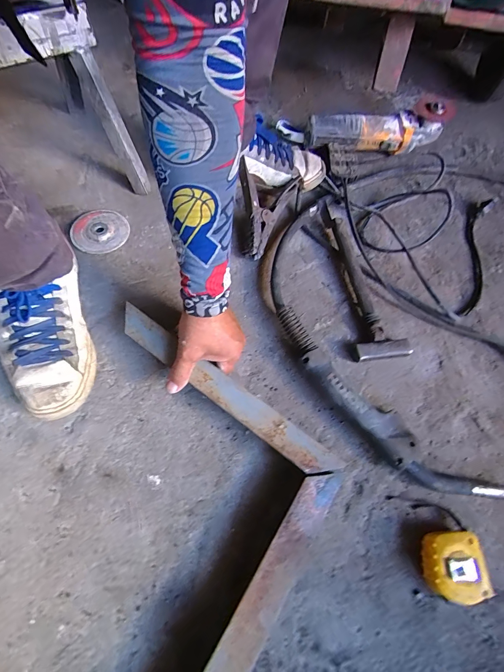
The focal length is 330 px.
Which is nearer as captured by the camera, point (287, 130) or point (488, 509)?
point (488, 509)

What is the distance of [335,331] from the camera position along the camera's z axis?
0.503m

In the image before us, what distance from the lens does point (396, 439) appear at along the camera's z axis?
40.1cm

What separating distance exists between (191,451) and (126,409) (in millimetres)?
104

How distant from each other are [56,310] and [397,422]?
0.458 meters

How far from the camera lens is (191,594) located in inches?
13.78

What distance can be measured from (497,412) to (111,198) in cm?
71.6

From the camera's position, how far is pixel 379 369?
19.01 inches

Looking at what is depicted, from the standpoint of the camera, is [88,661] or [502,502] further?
[502,502]

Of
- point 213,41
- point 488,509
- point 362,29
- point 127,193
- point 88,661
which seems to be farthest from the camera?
point 362,29

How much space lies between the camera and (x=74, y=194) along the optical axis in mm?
592

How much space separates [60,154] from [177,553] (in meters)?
0.720

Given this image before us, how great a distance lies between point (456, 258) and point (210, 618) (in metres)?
0.658

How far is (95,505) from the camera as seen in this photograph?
1.256ft

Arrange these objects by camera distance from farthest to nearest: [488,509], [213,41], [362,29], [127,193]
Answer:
[362,29] → [127,193] → [488,509] → [213,41]

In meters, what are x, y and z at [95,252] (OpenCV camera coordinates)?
(-0.258, -0.137, 0.537)

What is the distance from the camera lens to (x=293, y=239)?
591 mm

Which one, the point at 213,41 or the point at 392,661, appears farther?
the point at 392,661

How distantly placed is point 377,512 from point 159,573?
263 millimetres

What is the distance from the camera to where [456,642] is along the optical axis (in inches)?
13.59

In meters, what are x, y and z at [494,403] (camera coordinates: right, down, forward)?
(0.347, 0.096, 0.465)

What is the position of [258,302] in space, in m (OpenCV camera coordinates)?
(0.010, -0.053, 0.518)

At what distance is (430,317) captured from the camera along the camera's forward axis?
51.9cm
